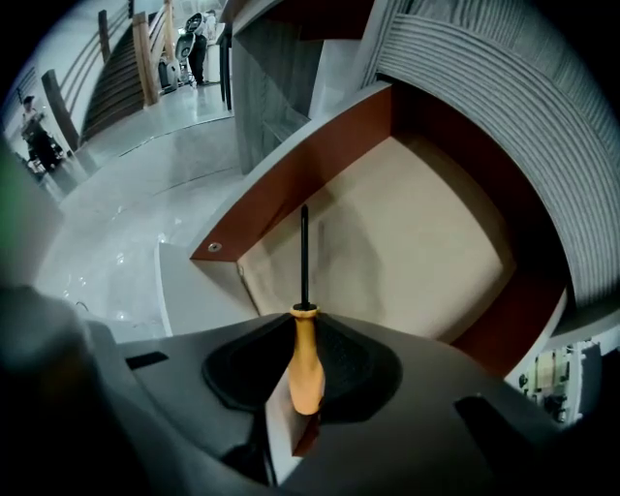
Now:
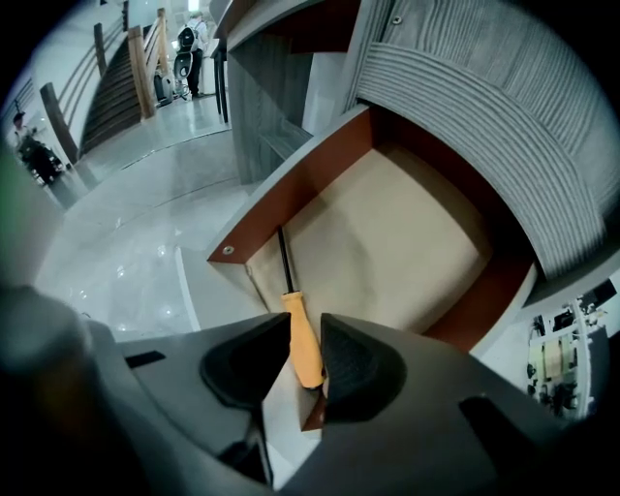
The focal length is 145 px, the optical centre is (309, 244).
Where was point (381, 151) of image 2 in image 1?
[400, 140]
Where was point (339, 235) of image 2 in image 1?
[346, 235]
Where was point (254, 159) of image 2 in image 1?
[256, 147]
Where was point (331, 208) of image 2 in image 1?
[339, 203]
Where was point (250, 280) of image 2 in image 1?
[240, 281]
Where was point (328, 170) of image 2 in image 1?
[338, 156]
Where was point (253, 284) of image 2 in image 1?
[243, 285]
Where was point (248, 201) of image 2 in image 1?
[238, 189]
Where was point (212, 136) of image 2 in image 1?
[214, 122]
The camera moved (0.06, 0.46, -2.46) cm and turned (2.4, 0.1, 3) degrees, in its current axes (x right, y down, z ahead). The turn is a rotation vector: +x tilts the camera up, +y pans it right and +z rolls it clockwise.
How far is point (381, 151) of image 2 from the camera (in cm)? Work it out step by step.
Same point in image 1: (400, 140)
Lens distortion: too large to triangulate
Estimated depth ≈ 14.3 cm
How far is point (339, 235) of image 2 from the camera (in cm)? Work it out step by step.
Same point in image 1: (346, 235)
Lens distortion: small
Corrected for the turn = (346, 235) rotated by (-2.4, -0.1, -3) degrees = (345, 239)
Parallax in x = 345 − 339 = 6 px, too small to triangulate
Estimated depth ≈ 14.8 cm
